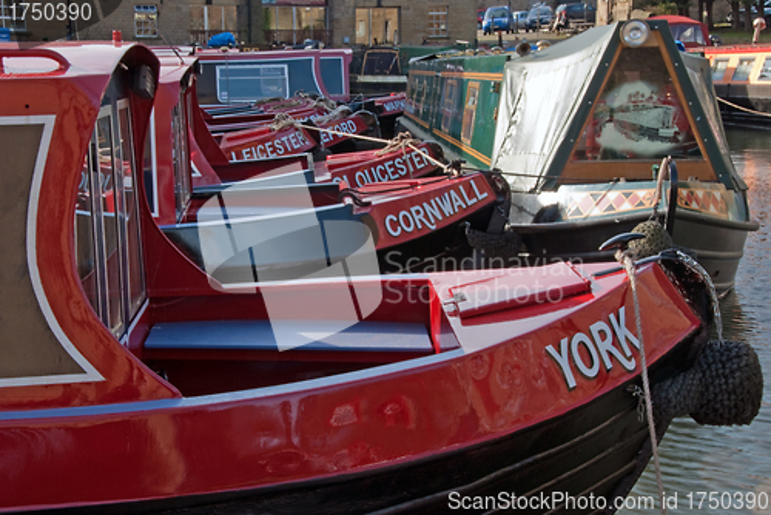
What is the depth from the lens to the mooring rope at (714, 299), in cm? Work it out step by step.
Edge pixels: (678, 250), (723, 338)
Real size across the view ≈ 41.8 cm
Size in the image = sqrt((723 - 678)^2 + (338 - 250)^2) = 99 px
Focal length ≈ 780 px
Depth = focal length * real size / size in the image = 780 * 41.8 / 99 = 329.3 cm
